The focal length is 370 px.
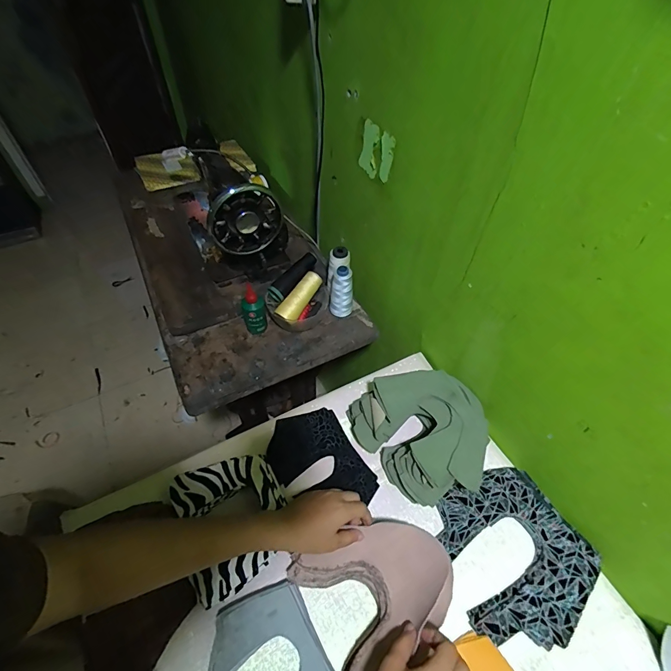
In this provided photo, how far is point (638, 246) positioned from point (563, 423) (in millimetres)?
234

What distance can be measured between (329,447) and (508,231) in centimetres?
39.5

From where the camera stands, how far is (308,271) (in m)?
0.729

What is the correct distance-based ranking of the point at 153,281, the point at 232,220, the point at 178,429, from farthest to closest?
the point at 178,429, the point at 153,281, the point at 232,220

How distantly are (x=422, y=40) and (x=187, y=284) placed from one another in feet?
1.939

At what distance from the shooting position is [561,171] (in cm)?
35.6

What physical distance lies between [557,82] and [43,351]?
73.12 inches

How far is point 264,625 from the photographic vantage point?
43.5 centimetres

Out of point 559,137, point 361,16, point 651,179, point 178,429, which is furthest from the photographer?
point 178,429

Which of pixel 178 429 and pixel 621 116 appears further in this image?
pixel 178 429

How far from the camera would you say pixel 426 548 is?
0.463 meters

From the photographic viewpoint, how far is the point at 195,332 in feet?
2.386

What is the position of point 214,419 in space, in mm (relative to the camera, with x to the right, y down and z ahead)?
(-437, 305, 1341)

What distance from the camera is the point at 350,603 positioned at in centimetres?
46.9

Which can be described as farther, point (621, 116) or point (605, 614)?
point (605, 614)

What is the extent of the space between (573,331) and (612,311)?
2.15 inches

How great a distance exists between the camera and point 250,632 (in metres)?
0.431

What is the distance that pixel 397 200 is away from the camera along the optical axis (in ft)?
2.054

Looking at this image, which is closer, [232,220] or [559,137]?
[559,137]

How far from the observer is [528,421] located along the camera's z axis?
51.2 cm

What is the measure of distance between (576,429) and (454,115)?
1.333 ft

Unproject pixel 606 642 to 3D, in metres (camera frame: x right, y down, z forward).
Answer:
(0.322, 0.364, 0.441)

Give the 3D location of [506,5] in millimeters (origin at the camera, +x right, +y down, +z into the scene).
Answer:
(161, -311, 349)
